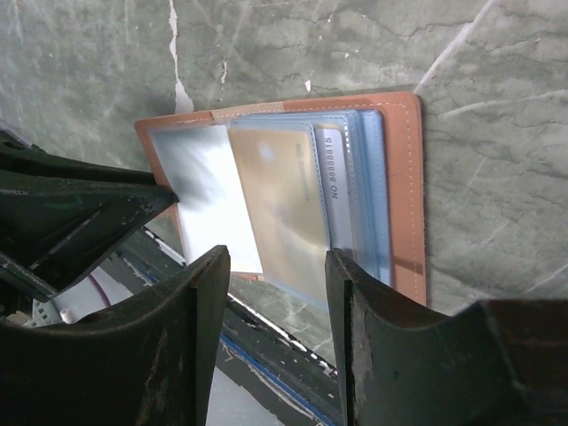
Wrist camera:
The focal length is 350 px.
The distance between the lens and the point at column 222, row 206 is 19.3 cm.
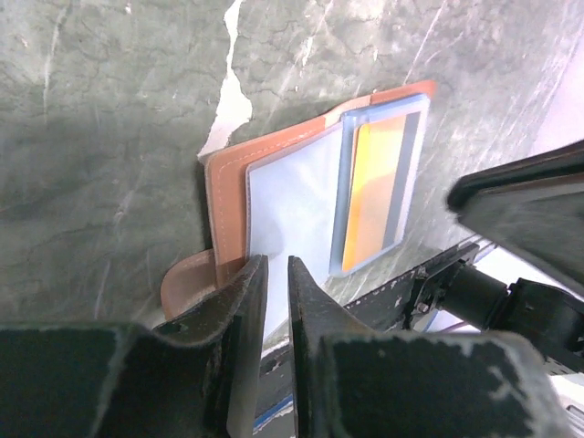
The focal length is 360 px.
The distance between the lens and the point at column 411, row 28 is 18.3 cm.
